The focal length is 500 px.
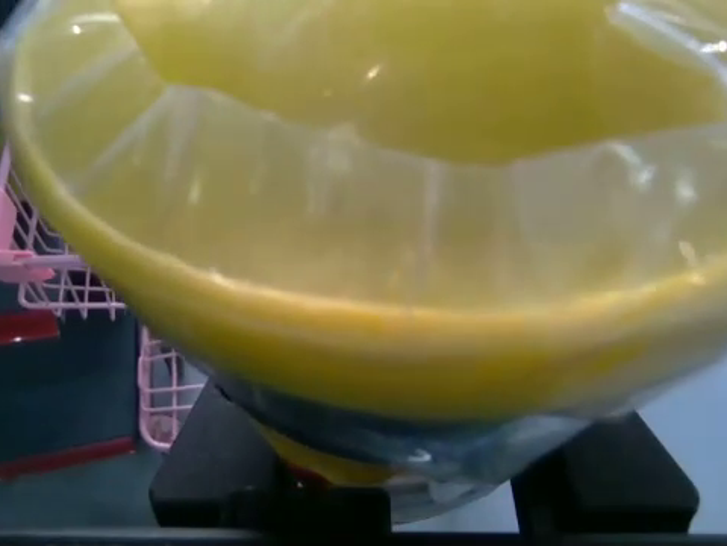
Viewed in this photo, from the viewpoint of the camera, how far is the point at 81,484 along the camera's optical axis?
896 millimetres

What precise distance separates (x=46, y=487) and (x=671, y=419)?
1.330 m

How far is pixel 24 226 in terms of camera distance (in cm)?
43.0

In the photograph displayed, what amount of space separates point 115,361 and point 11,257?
25.16 inches

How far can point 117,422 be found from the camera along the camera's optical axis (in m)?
0.895

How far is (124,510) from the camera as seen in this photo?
89.0 centimetres

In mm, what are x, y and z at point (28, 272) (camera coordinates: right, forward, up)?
(-260, 380, 0)

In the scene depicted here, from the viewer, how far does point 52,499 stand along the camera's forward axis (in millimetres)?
880

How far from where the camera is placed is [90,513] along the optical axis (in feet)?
2.900

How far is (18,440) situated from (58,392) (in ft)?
0.315

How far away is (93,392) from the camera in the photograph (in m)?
0.915

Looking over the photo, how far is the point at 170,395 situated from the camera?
94.8cm

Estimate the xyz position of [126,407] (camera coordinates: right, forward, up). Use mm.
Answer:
(-438, 911, -248)
